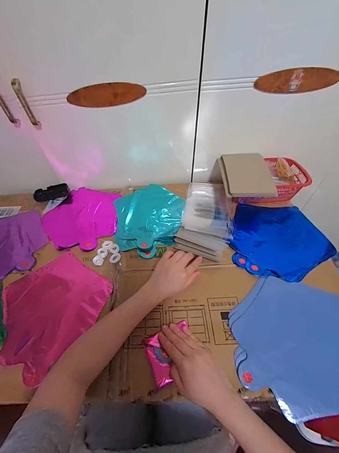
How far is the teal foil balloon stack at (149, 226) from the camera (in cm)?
59.8
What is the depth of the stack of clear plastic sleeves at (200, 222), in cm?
60.3
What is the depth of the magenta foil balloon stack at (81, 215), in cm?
62.3
